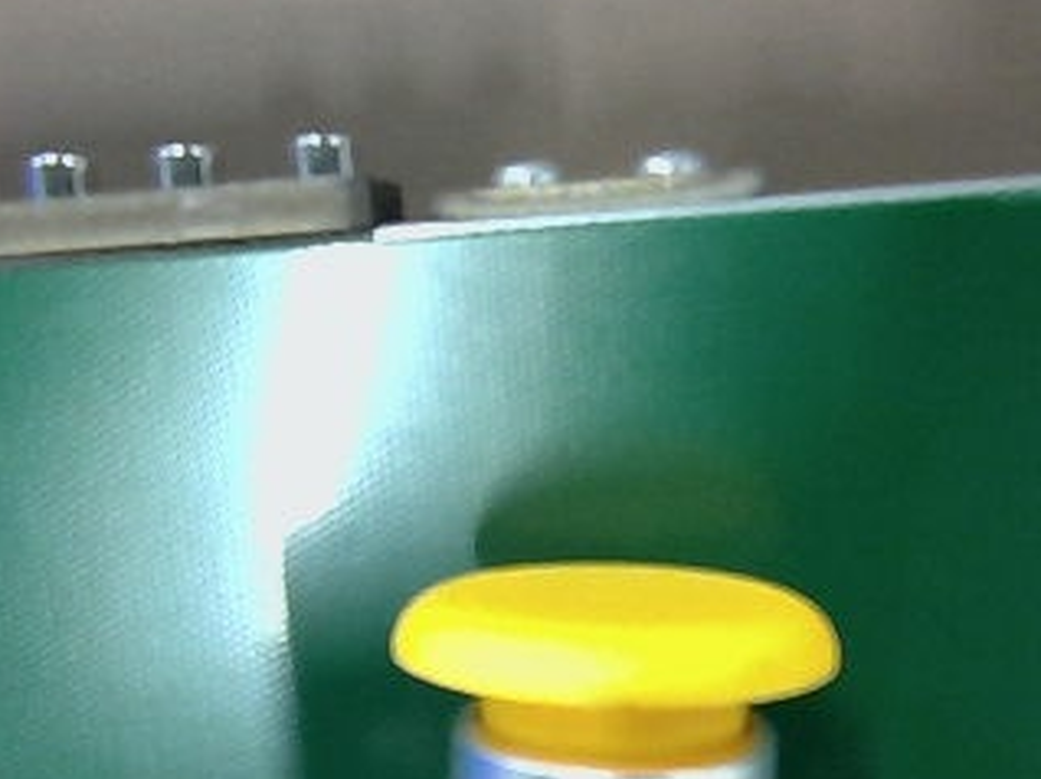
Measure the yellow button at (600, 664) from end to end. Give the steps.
True span ≈ 4.1 cm
Opposite edges: (401, 664), (839, 664)
Apparent span = 839 − 401 = 438 px
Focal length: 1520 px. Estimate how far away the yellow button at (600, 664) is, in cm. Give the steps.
Depth = focal length × true span ÷ apparent span = 1520 × 4.1 ÷ 438 = 14.2 cm
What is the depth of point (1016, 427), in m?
0.152
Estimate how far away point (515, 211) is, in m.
0.153
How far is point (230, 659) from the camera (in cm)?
16.4
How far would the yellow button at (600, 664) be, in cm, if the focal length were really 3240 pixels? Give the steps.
Depth = focal length × true span ÷ apparent span = 3240 × 4.1 ÷ 438 = 30.3 cm
